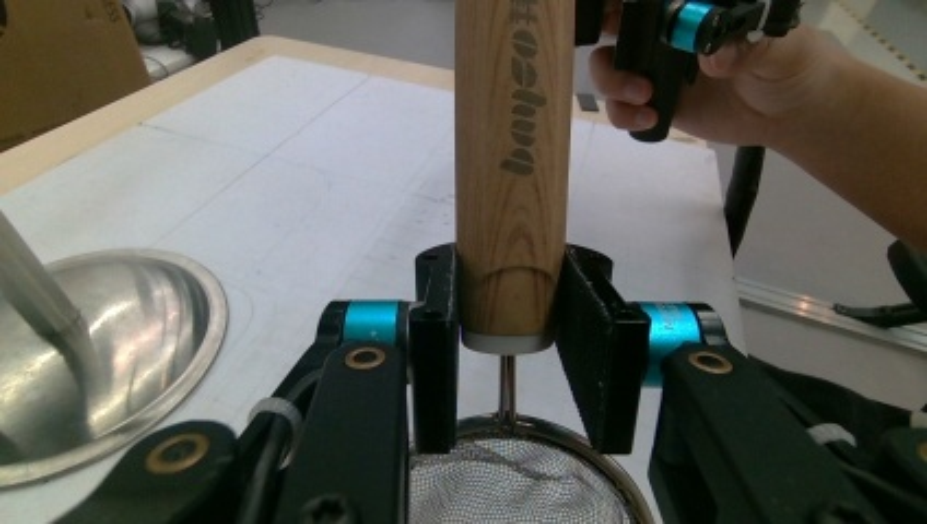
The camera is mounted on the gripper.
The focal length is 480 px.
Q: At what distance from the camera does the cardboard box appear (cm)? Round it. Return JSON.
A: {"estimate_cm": 147}
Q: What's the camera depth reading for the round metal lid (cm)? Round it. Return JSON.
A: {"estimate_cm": 26}
